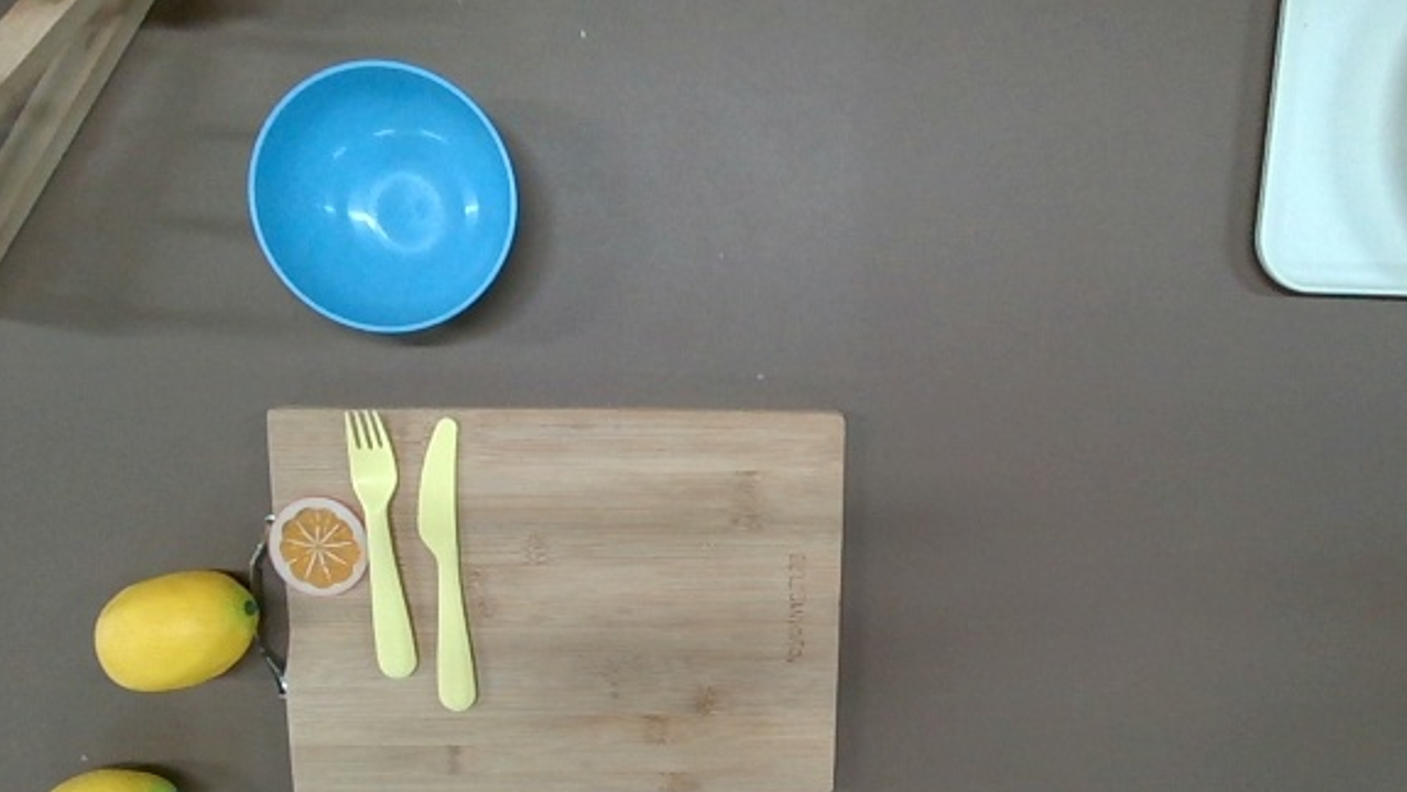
width of the orange at (319, 535)?
5.4 cm.
From this vantage point, how far off is the orange at (319, 535)?
54.6 cm.
